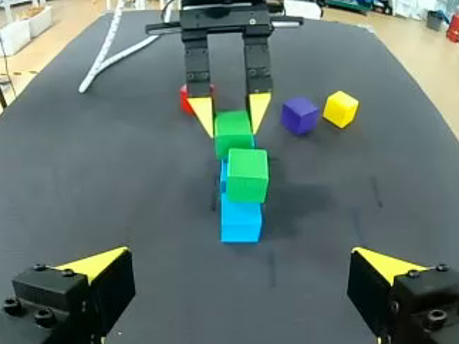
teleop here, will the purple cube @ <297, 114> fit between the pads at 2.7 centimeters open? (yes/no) no
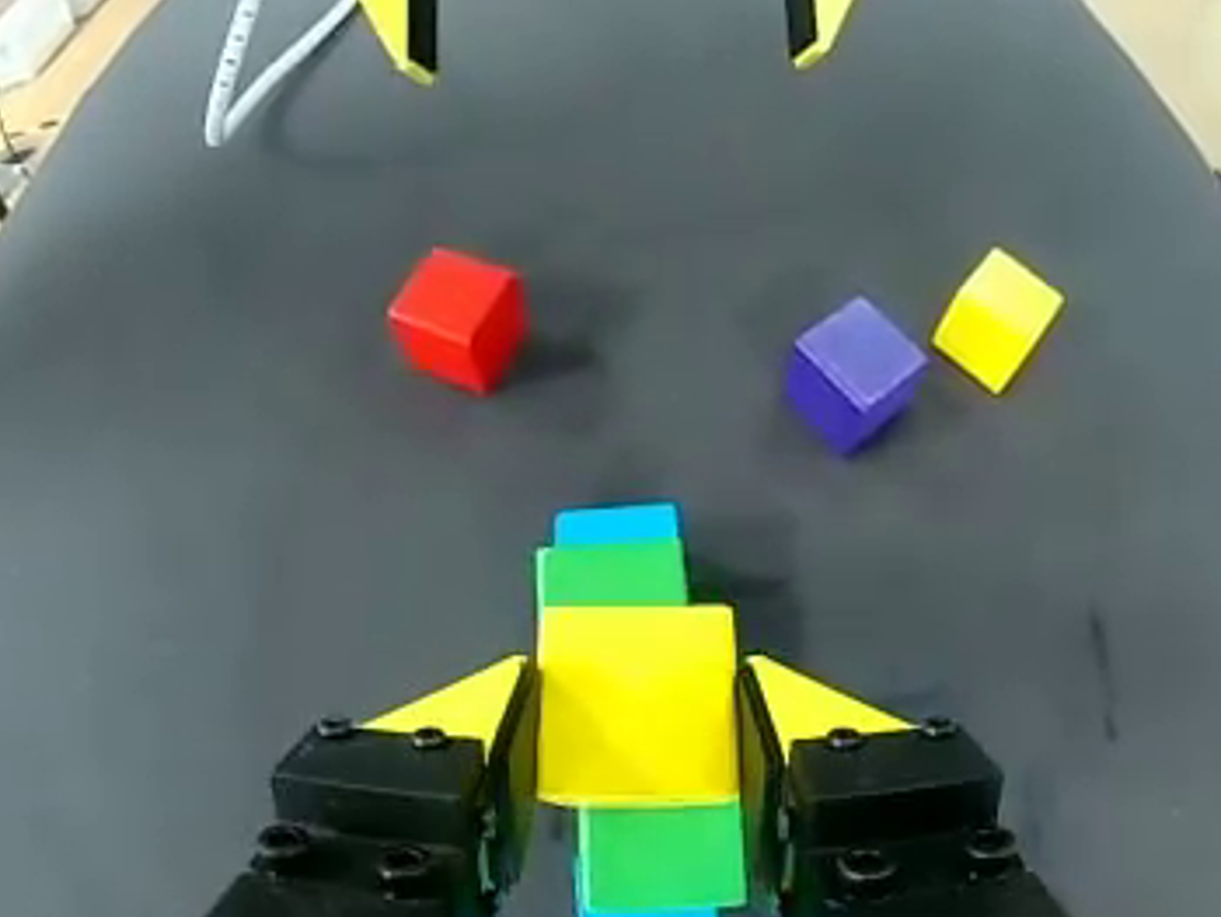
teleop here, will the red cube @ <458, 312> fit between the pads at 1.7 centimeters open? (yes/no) no
